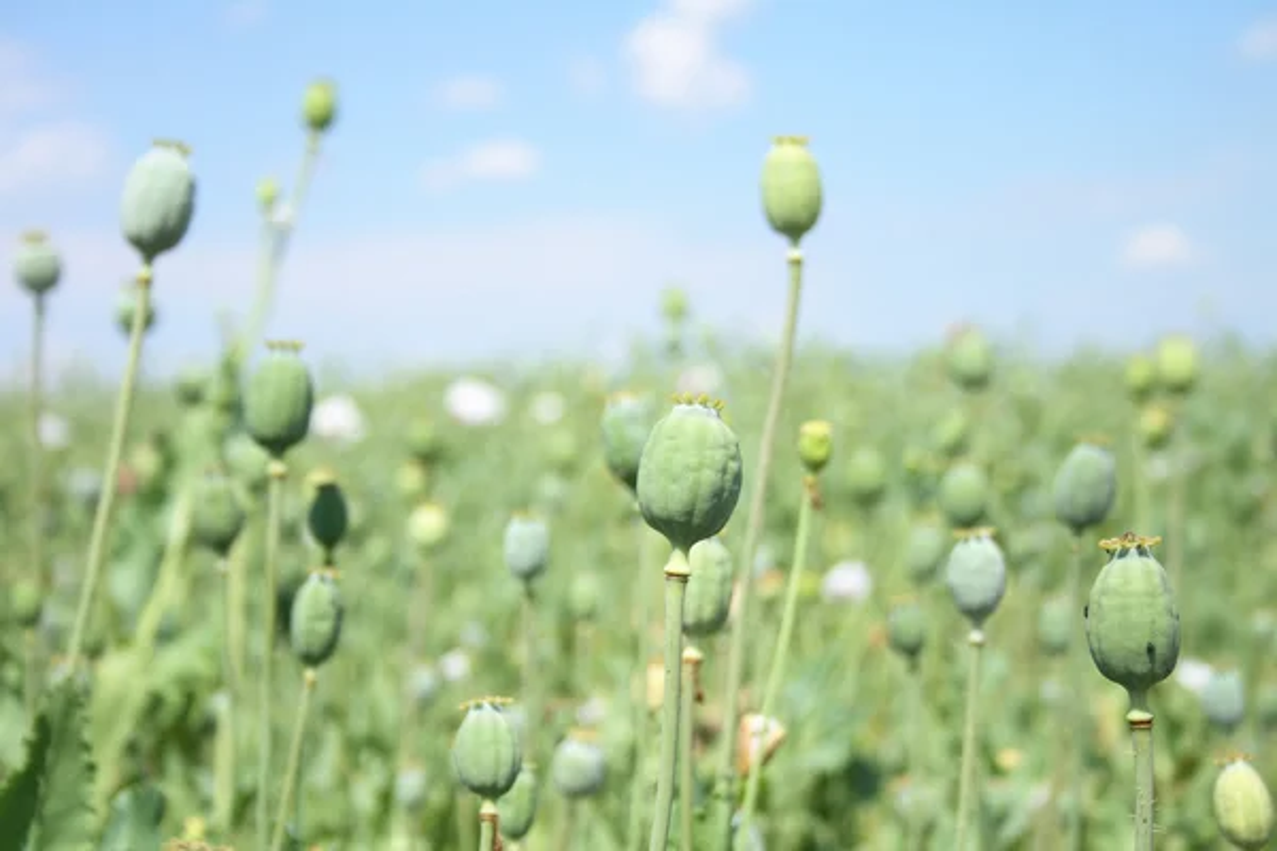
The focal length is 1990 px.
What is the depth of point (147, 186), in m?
0.901
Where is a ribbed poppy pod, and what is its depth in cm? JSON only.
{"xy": [690, 473], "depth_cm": 66.7}
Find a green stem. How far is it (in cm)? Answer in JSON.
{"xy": [750, 549], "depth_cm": 83.1}
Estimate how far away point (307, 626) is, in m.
0.875
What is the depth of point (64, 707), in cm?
82.6
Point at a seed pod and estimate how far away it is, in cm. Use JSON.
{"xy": [1133, 615], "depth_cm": 67.3}
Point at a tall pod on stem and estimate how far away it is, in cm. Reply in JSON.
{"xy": [152, 239], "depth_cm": 90.1}
